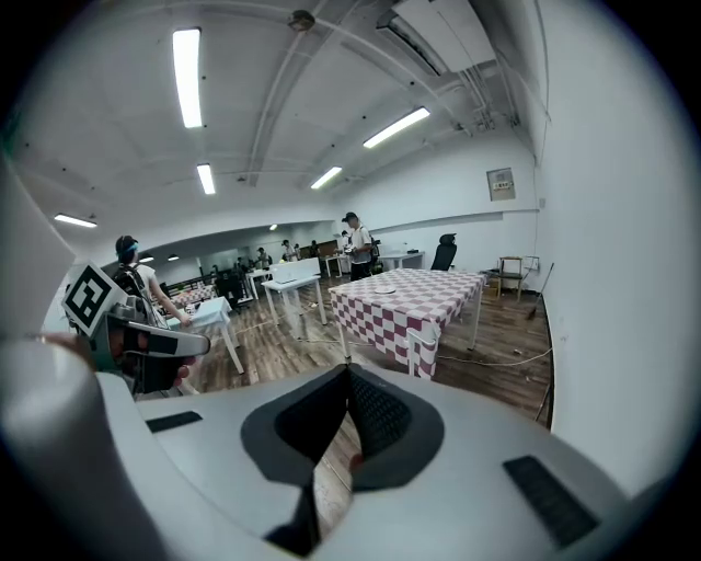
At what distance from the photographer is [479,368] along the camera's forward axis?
1113 mm

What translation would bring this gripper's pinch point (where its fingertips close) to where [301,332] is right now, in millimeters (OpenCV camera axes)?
(-686, 634, 2182)

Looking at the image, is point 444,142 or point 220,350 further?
point 444,142

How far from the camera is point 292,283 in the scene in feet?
6.812

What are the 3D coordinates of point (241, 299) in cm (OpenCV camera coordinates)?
(-315.3, 42.7, 431.4)

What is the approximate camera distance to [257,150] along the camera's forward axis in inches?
99.50

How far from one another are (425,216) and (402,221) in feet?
2.014

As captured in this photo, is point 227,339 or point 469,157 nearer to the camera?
point 227,339

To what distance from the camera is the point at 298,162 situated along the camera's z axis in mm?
3463

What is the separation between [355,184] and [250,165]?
2.928 m

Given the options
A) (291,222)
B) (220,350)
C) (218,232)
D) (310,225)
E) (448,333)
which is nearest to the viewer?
(448,333)

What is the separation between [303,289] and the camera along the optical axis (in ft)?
15.615

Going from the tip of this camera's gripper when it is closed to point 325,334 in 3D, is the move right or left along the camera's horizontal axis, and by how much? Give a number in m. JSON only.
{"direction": "left", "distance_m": 0.315}

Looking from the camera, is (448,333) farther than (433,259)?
No

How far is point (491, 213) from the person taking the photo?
231.0 cm

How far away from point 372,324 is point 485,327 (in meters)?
1.627

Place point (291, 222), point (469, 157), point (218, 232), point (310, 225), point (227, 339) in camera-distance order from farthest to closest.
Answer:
point (310, 225) → point (291, 222) → point (218, 232) → point (469, 157) → point (227, 339)

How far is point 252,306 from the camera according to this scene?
385.8 cm

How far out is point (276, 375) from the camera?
4.772 ft

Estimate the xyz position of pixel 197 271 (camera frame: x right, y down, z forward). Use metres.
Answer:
(-4.532, -0.413, 3.899)

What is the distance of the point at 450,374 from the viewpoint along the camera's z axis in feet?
3.811

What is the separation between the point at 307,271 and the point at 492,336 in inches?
96.50

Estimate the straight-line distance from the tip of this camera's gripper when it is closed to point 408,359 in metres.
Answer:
0.909

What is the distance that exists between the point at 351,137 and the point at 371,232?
8.323 feet

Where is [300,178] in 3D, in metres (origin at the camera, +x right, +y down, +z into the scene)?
(-1.427, -3.107, 4.215)

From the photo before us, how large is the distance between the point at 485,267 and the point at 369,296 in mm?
2939

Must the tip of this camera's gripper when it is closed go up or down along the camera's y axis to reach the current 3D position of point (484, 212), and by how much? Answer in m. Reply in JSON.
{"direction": "up", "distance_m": 1.391}
